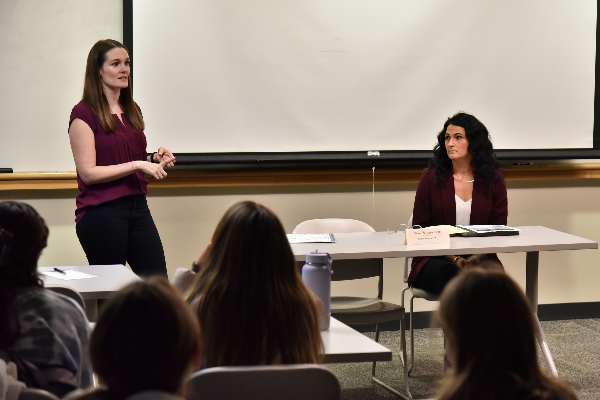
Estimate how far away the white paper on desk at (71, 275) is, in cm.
448.8
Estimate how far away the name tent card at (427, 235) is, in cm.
550.8
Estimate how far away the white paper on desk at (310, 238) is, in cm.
568.7
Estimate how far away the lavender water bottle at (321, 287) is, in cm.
341.8
